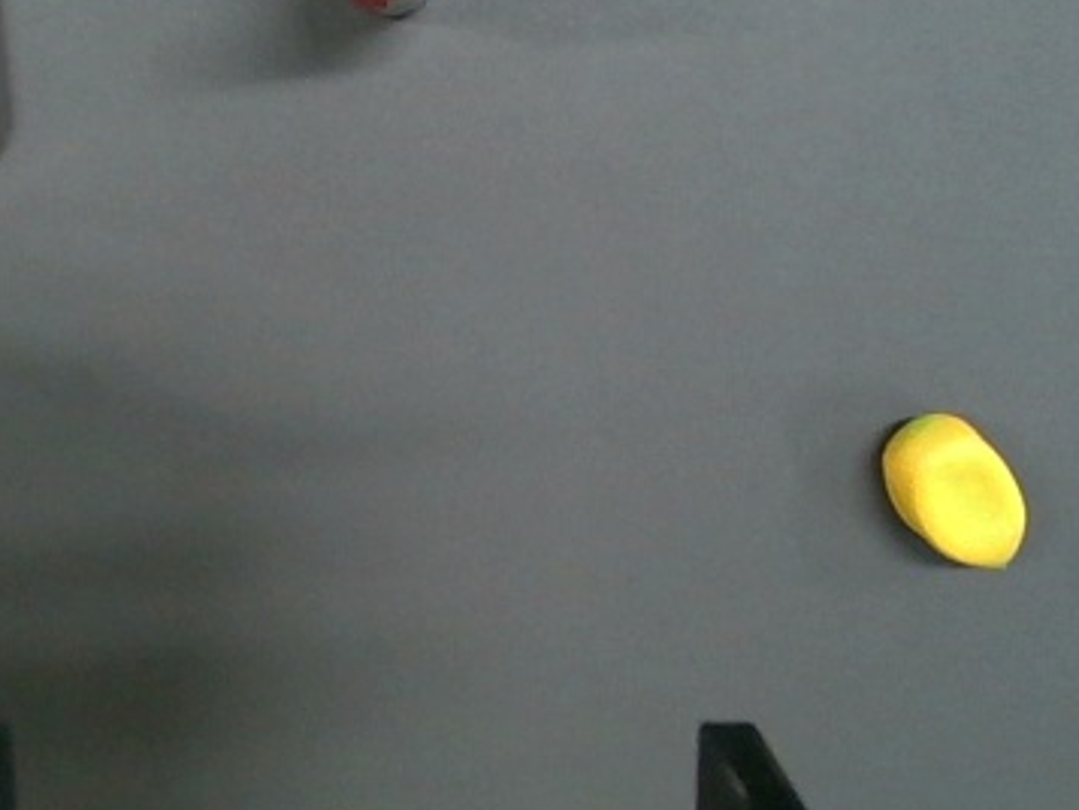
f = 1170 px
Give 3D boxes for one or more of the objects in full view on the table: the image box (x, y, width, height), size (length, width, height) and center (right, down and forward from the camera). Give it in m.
yellow lemon: [883, 414, 145, 154]; [0.074, 0.052, 0.046]; [0.199, 0.041, 0.601] m

